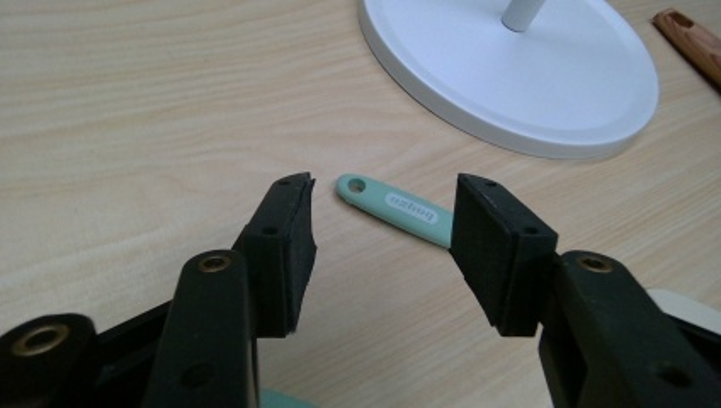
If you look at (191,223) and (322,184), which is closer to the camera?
(191,223)

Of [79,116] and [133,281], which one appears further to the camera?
[79,116]

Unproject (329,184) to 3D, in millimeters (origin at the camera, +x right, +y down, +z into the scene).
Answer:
(-13, -8, 166)

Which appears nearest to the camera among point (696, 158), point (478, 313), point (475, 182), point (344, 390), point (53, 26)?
point (475, 182)

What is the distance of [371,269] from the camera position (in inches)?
5.90

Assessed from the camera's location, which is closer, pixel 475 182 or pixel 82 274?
pixel 475 182

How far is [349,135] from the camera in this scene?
18.3 centimetres

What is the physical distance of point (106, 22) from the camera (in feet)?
0.616

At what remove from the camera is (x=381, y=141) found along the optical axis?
185 mm

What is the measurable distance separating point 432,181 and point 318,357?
0.096 m

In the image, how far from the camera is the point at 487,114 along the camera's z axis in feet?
0.639

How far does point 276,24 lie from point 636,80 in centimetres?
23.6

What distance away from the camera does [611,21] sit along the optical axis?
0.274 meters

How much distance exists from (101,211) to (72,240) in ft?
0.045

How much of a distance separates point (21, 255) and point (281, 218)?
0.111 m

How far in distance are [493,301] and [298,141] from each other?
120 millimetres

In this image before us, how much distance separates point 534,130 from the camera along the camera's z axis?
0.644 ft

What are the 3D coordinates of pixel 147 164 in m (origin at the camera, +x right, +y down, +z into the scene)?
(-0.089, -0.016, 0.153)

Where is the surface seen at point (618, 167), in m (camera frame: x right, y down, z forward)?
(0.151, -0.021, 0.212)

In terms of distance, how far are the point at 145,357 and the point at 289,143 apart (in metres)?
0.122

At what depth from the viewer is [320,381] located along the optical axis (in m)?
0.126

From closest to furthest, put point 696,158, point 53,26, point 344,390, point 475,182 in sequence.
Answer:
point 475,182, point 344,390, point 53,26, point 696,158

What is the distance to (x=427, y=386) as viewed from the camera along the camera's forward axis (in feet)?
0.433
